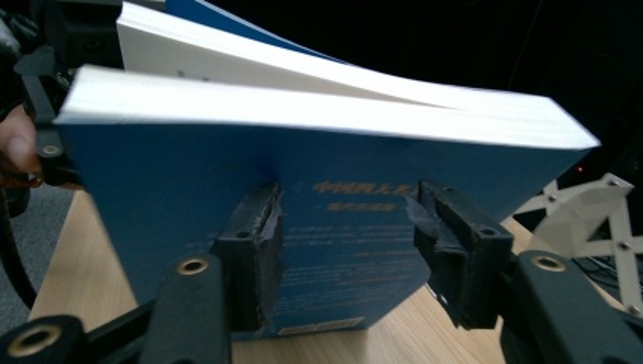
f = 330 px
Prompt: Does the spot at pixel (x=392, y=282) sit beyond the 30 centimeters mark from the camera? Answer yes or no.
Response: no

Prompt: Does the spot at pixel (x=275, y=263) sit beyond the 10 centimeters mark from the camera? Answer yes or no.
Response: no

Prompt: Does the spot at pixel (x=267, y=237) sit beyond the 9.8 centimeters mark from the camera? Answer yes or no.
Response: no

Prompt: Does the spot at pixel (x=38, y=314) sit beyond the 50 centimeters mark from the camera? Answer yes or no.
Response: no

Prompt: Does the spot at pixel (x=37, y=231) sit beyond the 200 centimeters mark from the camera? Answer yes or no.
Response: no

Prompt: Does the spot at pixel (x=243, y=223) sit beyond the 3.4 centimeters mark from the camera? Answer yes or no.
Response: yes

